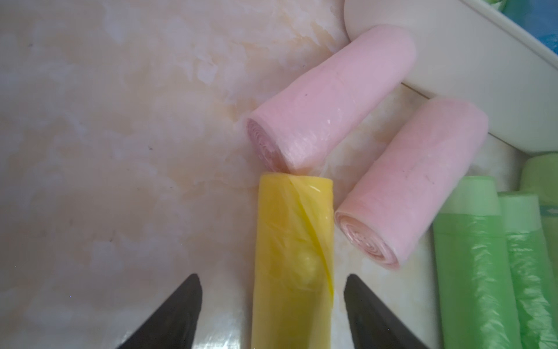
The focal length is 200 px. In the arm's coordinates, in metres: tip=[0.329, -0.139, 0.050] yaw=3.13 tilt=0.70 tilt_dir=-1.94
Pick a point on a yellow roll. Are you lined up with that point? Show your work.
Yellow roll: at (293, 282)
Spot straight below the gripper: (268, 279)
Offset right in the picture: about 0.012 m
Offset up in the picture: about -0.002 m
Picture right, in the arm's axes = (cos(yaw), sin(yaw)) = (cos(3.13), sin(3.13)) = (-1.000, 0.012)
Picture up, in the arm's axes = (-sin(yaw), cos(yaw)) = (-0.012, -1.000)
Move = offset right * picture right + offset up * picture up = 0.012 * (-1.000, 0.012) + (-0.002) * (-0.012, -1.000) = (-0.012, 0.002) m
Target = tip + move = (0.329, -0.139) + (-0.012, 0.002) = (0.317, -0.137) m
Distance to move = sqrt((-0.012)^2 + 0.002^2) = 0.012 m
Lined up (within 0.02 m)? 0.012 < 0.02, so yes
